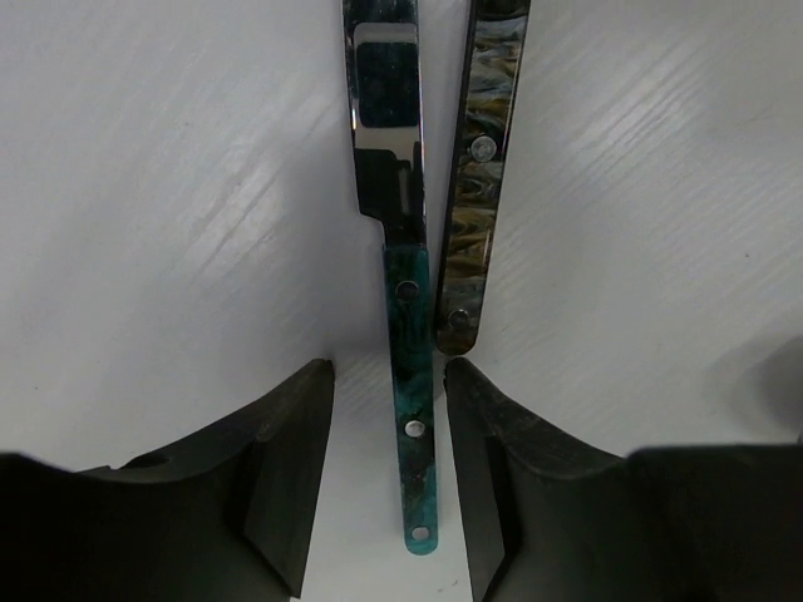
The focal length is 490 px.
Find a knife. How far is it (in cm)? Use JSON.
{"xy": [497, 21], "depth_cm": 10.8}
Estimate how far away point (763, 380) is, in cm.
15.6
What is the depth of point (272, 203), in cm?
12.7
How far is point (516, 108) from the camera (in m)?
0.12
